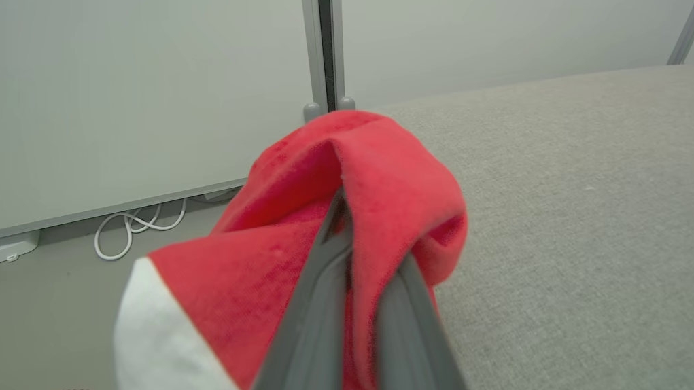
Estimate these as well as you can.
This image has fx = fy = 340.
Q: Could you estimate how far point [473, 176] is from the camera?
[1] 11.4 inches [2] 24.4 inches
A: [1] 11.4 inches
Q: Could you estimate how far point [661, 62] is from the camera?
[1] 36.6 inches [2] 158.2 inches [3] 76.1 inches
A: [1] 36.6 inches
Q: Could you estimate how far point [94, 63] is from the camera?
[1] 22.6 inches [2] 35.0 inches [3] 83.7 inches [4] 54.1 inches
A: [1] 22.6 inches
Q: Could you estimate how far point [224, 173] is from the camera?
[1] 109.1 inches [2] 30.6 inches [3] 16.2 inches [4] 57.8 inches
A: [2] 30.6 inches
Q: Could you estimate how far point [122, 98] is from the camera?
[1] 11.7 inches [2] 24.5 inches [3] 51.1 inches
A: [2] 24.5 inches
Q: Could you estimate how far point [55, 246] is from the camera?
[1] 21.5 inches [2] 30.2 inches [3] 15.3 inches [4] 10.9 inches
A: [2] 30.2 inches
